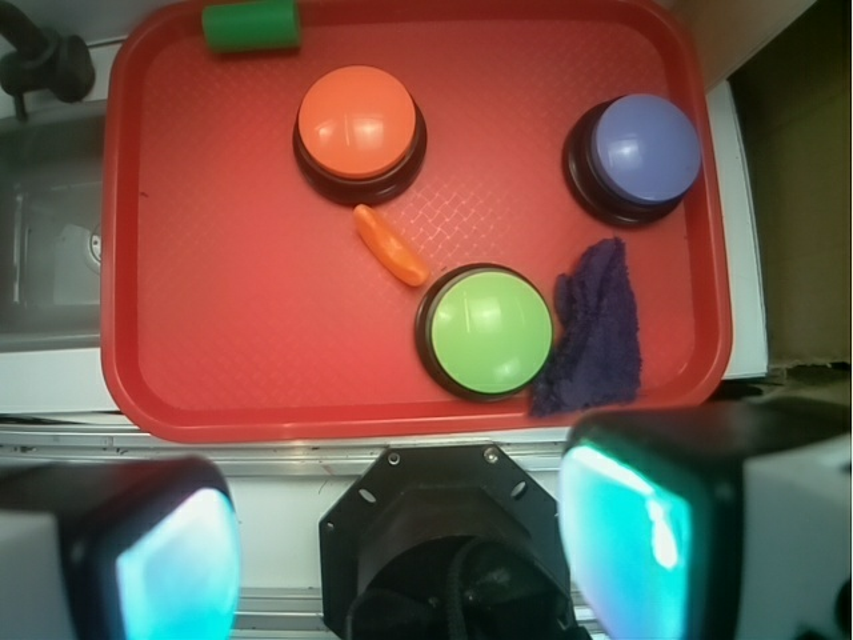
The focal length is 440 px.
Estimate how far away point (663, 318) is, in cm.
27.9
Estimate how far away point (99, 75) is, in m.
0.281
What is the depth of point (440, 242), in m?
0.278
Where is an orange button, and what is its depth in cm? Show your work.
Pixel: (356, 112)
Edges: (299, 122), (415, 122)
Apparent size = 415 - 299 = 116 px
Actual size ≈ 6.8 cm
Depth = focal length × actual size / apparent size = 440 × 6.8 / 116 = 25.8 cm
